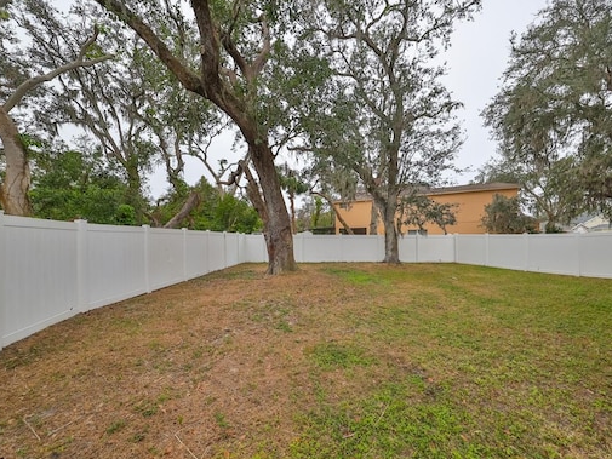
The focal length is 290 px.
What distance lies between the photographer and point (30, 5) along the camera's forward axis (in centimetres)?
926

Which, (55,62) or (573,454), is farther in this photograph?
(55,62)

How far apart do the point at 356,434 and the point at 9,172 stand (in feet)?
27.5

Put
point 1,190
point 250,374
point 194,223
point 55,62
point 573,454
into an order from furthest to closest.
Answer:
point 194,223 > point 55,62 > point 1,190 > point 250,374 > point 573,454

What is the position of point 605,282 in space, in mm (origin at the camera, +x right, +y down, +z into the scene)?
(7638, 1368, 7151)

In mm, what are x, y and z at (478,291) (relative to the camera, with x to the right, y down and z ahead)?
(3989, 1437, 6588)

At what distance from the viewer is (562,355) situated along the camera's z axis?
3129 millimetres

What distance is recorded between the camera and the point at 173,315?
452 cm

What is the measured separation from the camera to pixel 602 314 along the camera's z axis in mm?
4528

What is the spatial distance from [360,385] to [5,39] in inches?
521

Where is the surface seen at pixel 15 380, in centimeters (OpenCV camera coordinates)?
(-251, 132, 260)

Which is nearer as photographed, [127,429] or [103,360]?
[127,429]

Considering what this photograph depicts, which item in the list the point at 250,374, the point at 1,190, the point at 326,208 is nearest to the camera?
the point at 250,374

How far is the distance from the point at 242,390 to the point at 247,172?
29.5ft

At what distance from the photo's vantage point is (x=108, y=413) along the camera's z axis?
2163 millimetres

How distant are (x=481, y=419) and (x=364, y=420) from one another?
35.2 inches

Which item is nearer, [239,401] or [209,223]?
[239,401]

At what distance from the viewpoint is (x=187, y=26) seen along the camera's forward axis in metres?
6.69

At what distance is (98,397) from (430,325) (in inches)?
154

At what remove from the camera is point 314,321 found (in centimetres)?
427

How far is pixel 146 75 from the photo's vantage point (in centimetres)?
922

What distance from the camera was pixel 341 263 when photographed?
45.4ft

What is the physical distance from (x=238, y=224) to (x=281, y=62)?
14195mm
